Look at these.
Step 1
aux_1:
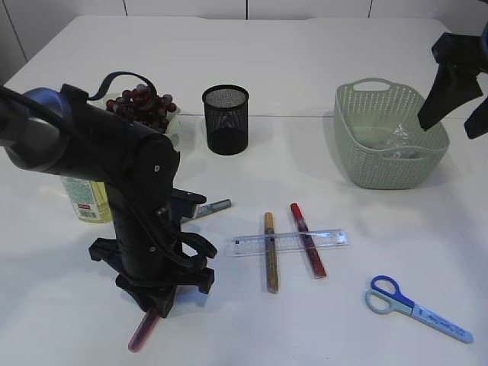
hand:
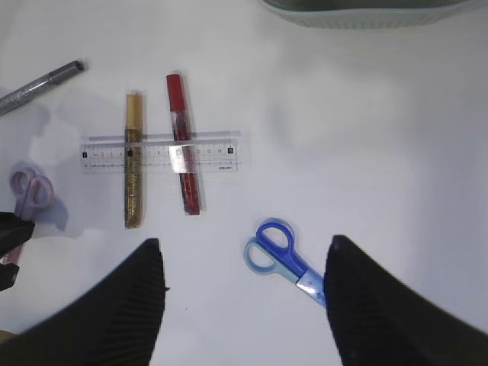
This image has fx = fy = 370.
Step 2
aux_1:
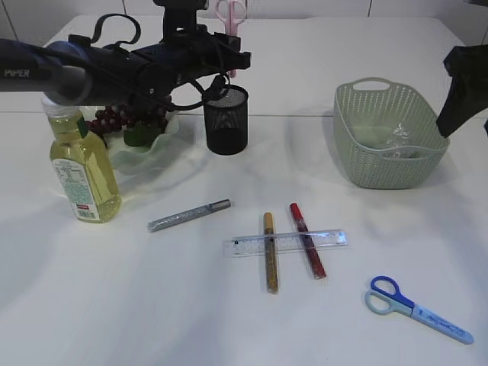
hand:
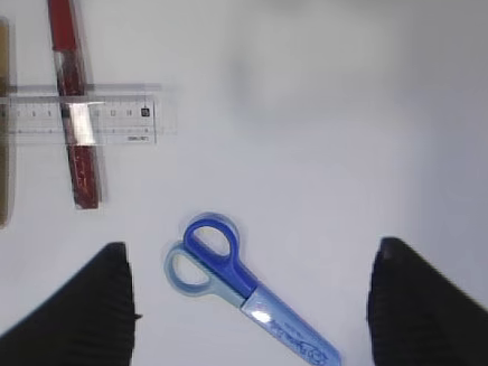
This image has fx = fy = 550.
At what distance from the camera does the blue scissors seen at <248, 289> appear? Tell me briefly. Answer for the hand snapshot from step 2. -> 13.3 in.
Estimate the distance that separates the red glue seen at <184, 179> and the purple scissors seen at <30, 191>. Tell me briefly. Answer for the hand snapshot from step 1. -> Somewhere around 7.6 in.
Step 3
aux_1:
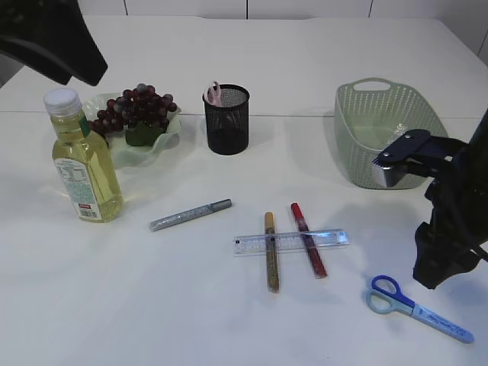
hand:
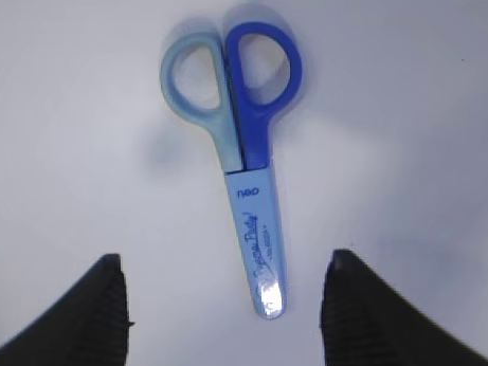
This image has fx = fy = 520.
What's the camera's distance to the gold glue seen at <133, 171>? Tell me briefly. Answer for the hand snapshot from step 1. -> 14.3 in.
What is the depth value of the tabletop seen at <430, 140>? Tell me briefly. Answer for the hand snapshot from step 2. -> Looks like 12.0 in.
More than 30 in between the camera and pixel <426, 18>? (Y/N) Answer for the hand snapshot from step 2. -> N.
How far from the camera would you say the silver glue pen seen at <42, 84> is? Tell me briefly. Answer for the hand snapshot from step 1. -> I'd say 15.0 in.
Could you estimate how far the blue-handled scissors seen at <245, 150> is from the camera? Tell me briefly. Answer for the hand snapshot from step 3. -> About 7.9 in from the camera.
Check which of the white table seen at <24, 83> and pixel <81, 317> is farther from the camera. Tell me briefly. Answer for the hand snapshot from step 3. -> The white table seen at <24, 83> is further away.
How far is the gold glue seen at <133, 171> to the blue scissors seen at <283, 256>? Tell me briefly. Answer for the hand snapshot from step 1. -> It's about 6.4 in.
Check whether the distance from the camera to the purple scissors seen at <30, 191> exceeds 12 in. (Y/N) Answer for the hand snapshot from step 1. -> Y.
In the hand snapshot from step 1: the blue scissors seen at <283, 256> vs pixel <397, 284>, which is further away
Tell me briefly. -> It's the blue scissors seen at <283, 256>.
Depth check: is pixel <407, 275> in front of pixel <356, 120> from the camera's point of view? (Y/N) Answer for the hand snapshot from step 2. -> Y.
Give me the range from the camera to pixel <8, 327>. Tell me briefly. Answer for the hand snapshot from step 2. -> The camera is 15.1 in from pixel <8, 327>.
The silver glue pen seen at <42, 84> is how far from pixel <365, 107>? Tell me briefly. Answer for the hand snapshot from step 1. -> It's about 12.3 in.
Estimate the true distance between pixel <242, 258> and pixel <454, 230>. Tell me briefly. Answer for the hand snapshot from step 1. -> I get 7.0 in.
